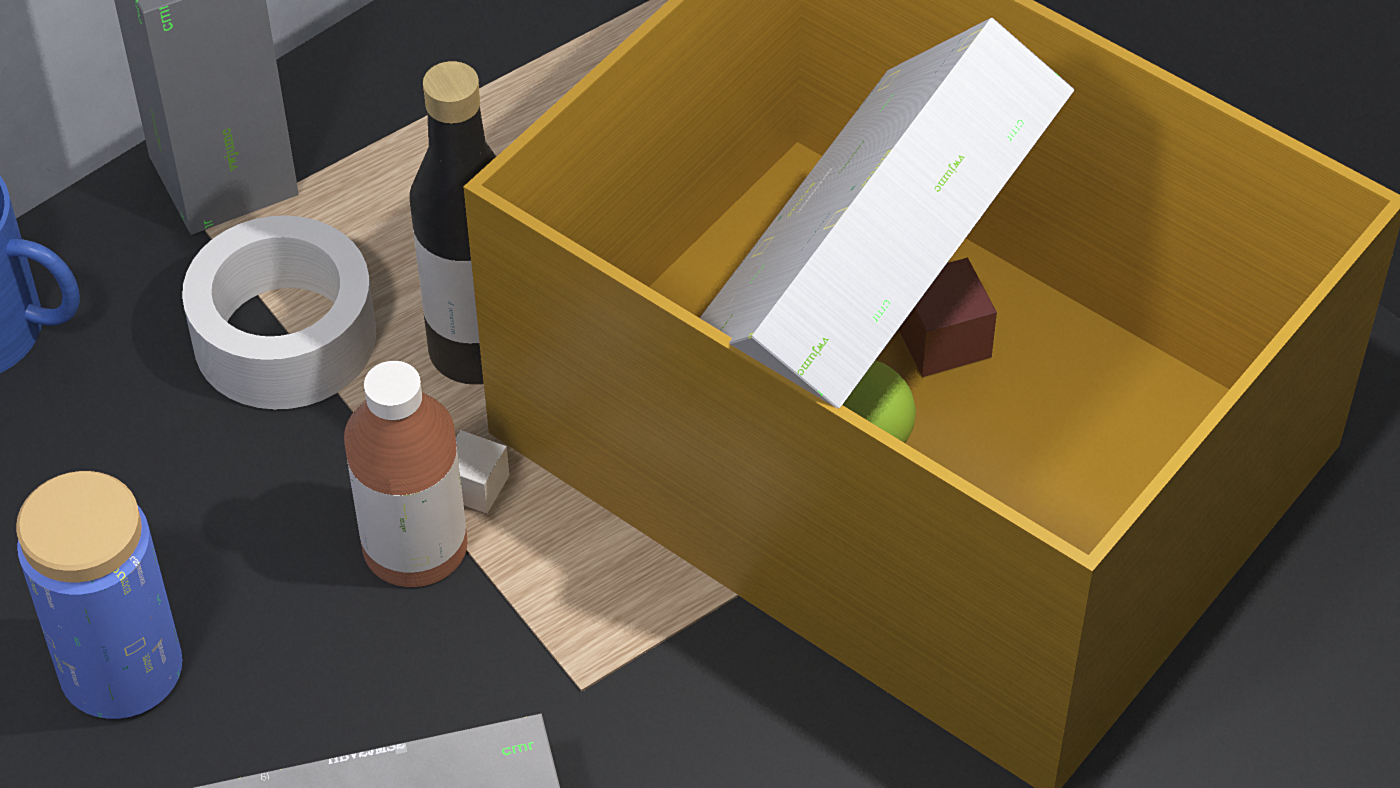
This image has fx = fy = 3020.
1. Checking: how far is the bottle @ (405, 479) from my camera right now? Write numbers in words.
one hundred sixty-three centimetres
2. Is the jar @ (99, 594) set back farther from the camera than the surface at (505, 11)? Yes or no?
no
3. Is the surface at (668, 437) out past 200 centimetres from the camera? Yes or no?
no
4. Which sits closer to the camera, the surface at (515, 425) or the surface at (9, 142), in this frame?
the surface at (515, 425)
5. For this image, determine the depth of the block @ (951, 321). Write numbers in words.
one hundred seventy-seven centimetres
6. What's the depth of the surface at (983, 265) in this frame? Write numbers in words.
one hundred eighty-five centimetres
